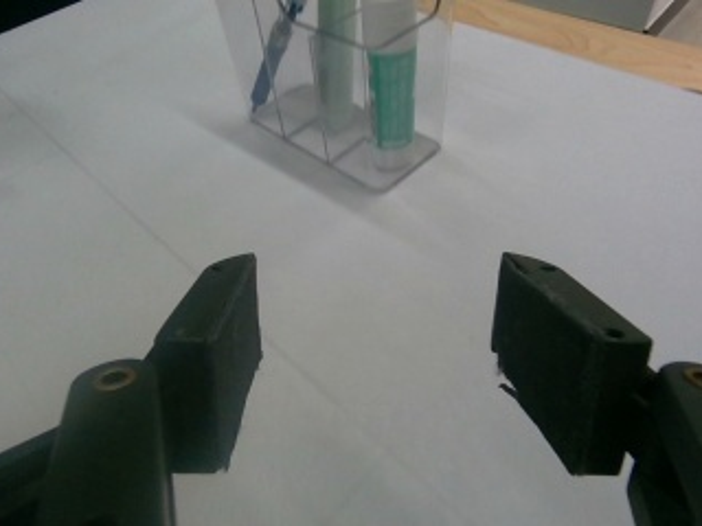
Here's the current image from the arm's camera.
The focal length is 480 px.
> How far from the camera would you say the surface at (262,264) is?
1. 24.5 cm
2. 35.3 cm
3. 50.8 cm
1
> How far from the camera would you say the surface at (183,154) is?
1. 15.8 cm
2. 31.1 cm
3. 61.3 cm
2
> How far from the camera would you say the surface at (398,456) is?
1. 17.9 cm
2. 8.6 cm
1
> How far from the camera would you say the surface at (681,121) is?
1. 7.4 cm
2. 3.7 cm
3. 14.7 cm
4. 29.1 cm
4
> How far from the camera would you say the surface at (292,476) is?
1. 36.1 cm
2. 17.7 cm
2
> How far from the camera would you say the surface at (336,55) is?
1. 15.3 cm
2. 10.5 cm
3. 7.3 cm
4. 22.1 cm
4
